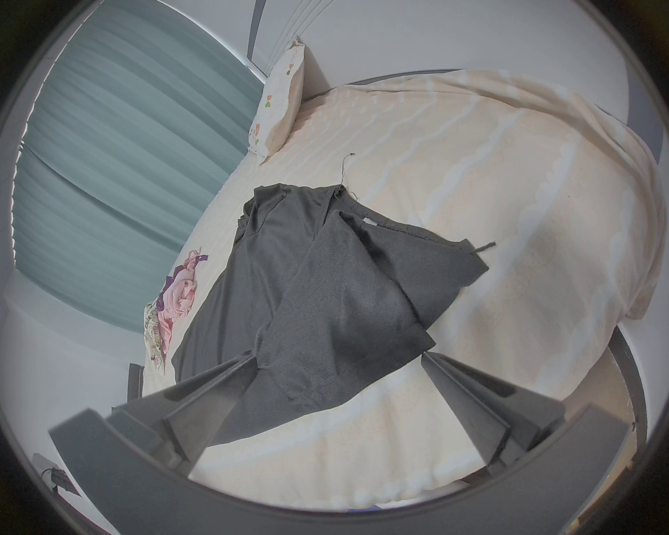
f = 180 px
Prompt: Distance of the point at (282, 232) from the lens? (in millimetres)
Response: 258 millimetres or so.

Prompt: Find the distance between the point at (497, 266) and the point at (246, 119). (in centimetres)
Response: I'd say 172.8 centimetres.

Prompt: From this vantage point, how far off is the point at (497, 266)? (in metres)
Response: Somewhere near 0.096 metres.

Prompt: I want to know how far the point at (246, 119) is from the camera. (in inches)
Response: Around 42.8 inches.

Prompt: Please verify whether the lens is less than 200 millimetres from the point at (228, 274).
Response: No

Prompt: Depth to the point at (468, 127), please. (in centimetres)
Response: The point at (468, 127) sits about 14.7 centimetres away.

